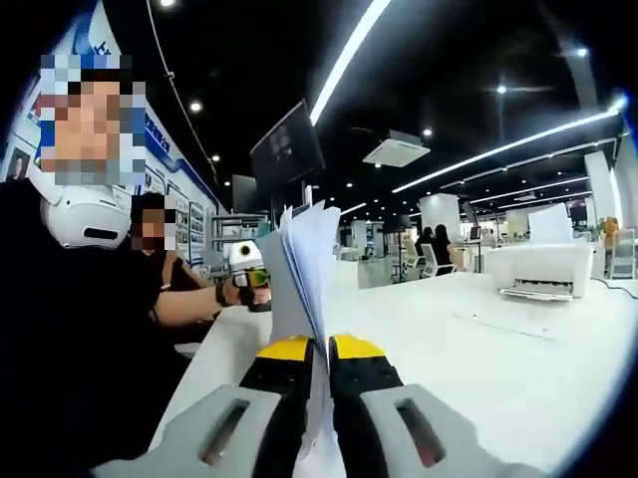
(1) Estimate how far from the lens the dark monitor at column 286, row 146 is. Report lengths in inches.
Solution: around 37.1 inches
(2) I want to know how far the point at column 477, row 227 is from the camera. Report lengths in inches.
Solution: around 108.6 inches
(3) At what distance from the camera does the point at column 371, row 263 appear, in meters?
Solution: around 5.419 meters
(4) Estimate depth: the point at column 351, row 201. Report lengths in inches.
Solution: around 213.3 inches
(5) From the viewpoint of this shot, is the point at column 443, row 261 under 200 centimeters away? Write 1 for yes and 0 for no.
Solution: 0
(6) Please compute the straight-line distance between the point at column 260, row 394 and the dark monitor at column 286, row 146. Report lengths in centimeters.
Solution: around 103.8 centimeters
